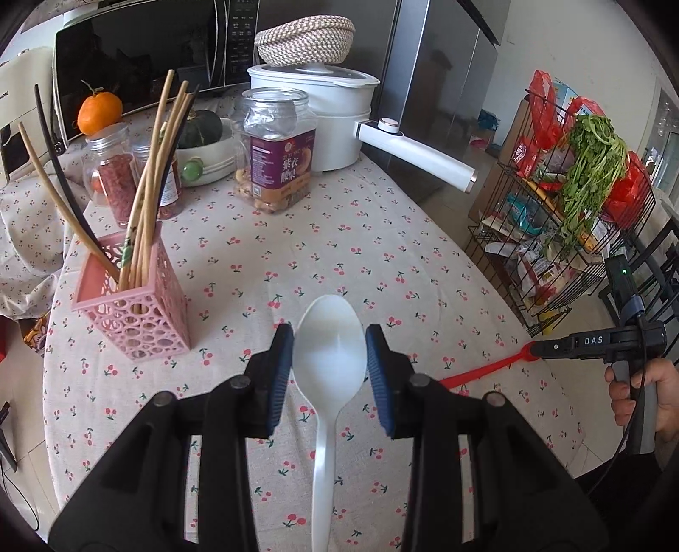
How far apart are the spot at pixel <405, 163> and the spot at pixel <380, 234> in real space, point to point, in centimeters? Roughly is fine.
41cm.

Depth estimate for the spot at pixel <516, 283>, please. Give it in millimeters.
446mm.

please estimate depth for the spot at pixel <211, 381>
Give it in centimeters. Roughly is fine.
20cm.

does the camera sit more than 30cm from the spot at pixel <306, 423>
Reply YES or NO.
NO.

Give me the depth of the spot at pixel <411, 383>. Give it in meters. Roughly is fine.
0.07m.

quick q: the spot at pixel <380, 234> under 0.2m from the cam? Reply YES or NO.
NO.

